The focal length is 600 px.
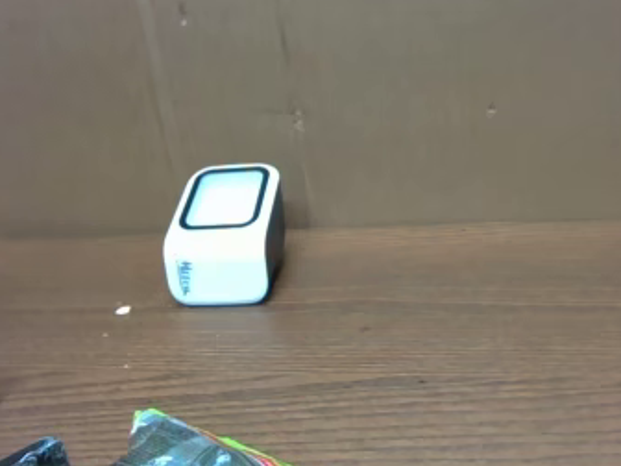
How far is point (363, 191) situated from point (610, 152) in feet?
0.816

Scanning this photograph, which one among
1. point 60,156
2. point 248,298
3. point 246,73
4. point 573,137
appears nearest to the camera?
point 248,298

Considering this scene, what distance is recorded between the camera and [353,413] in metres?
0.379

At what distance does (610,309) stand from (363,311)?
19.3cm

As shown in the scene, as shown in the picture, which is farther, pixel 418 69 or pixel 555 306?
pixel 418 69

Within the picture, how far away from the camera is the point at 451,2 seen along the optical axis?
1.789 feet

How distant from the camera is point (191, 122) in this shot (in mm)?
651

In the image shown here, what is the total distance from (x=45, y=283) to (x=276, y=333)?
0.916 ft

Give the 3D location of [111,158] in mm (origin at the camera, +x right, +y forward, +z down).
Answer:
(-219, 689, -83)

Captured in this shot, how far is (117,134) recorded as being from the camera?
2.216ft

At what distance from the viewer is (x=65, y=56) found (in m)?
0.654

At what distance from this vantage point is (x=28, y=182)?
0.727 m

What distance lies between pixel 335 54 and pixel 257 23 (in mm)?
81

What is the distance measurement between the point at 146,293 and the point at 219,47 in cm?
25.2

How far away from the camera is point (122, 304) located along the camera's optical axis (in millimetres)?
556

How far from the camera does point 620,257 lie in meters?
0.512

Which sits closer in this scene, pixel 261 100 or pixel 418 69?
pixel 418 69

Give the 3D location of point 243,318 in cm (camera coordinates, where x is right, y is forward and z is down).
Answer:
(-5.5, 50.5, 7.2)

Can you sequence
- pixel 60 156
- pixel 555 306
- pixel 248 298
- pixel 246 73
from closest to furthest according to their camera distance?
1. pixel 555 306
2. pixel 248 298
3. pixel 246 73
4. pixel 60 156

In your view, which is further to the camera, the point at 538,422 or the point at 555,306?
the point at 555,306

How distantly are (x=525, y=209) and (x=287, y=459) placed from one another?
38.0 centimetres

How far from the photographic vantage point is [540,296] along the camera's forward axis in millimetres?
473

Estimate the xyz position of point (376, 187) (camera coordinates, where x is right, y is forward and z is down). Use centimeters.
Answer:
(7.0, 63.1, -4.7)
